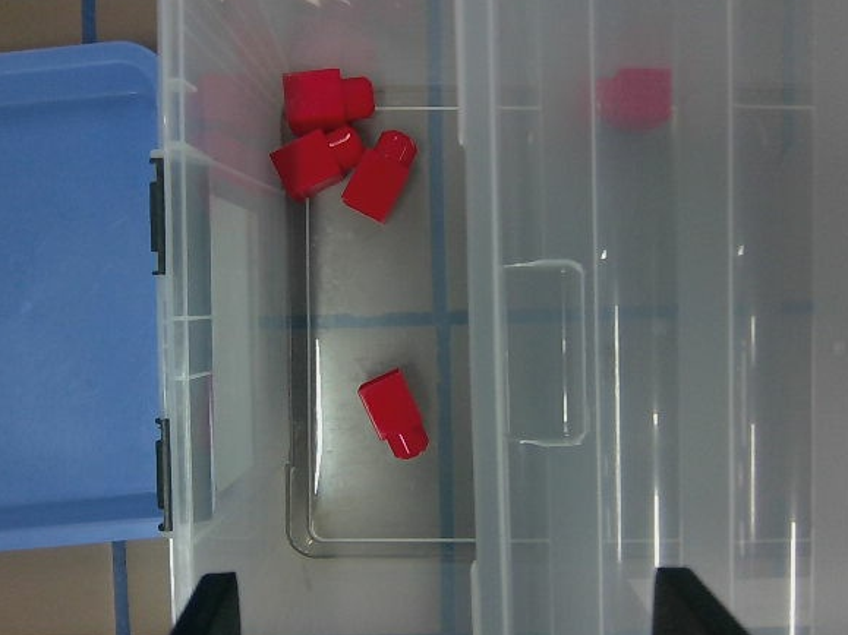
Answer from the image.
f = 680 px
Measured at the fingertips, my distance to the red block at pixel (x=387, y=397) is 28 centimeters.
